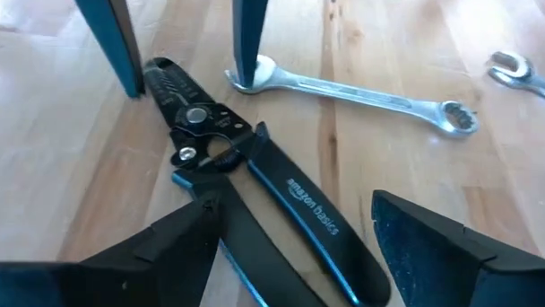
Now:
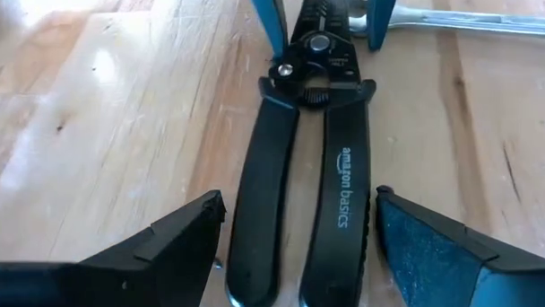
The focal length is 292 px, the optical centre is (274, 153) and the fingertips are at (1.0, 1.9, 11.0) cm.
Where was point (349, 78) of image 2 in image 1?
[242, 130]
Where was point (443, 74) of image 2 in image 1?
[321, 130]
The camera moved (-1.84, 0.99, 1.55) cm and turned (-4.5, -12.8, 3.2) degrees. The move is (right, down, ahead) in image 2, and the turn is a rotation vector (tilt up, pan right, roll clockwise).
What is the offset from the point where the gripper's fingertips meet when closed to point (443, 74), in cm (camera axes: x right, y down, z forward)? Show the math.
Match in image 1: (321, 130)
Lens distortion: small
Corrected for the turn = (321, 130) rotated by (4.5, 12.8, -3.2) degrees = (390, 100)
Disparity in x = 390 - 443 = -53 px
Pixels from centre = 390 - 274 = 116 px
Depth = (focal length * move right - pixels from centre * move ahead) / disparity = (292 * (-1.84) - 116 * 1.55) / (-53) = (-537.28 - 179.8) / (-53) = -717.08 / (-53) = 13.5 cm
Right of the camera = (x - centre x) * depth / focal length = (443 - 274) * 13.5 / 292 = 7.8 cm
Down from the camera = (y - centre y) * depth / focal length = (74 - 153) * 13.5 / 292 = -3.7 cm
From the fingertips = (right, down, depth) - fingertips = (7.8, -3.7, 13.5) - (1.0, 1.9, 11.0) = (6.8, -5.6, 2.5) cm
If I closed now, would that point be between the fingertips? no
